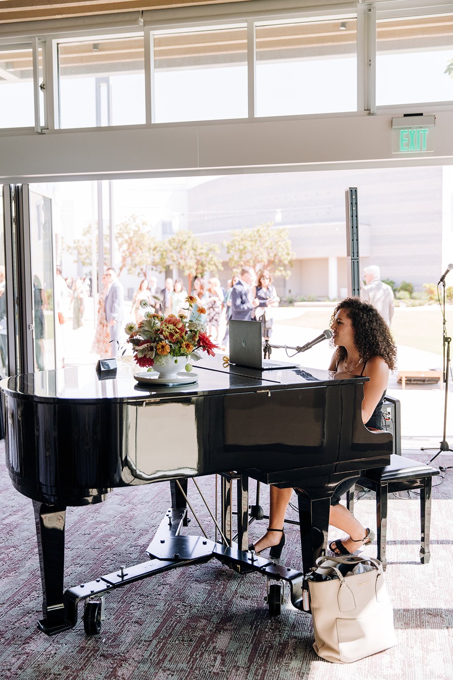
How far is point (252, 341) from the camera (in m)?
3.05
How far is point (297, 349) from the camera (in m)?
3.45
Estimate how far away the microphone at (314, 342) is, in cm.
282.2
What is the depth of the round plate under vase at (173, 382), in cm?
271.1
